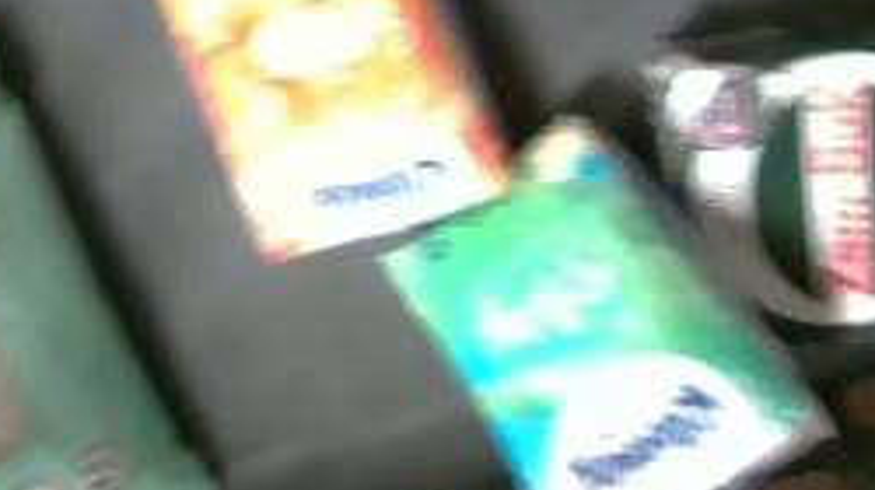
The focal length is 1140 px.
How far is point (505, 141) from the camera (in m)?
0.25
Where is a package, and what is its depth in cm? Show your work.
Location: (313, 33)
Opposite edges: (201, 98), (445, 11)
Size in the image = √((445 − 201)² + (98 − 11)²) = 259 px
Real size ≈ 5.2 cm
Depth = focal length × real size / size in the image = 1140 × 5.2 / 259 = 22.9 cm
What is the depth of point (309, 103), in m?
0.22
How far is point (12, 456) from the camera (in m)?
0.24
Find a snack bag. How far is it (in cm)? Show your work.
Location: (642, 397)
Opposite edges: (482, 410), (698, 274)
Size in the image = √((698 − 482)² + (410 − 274)²) = 255 px
Real size ≈ 4.8 cm
Depth = focal length × real size / size in the image = 1140 × 4.8 / 255 = 21.5 cm
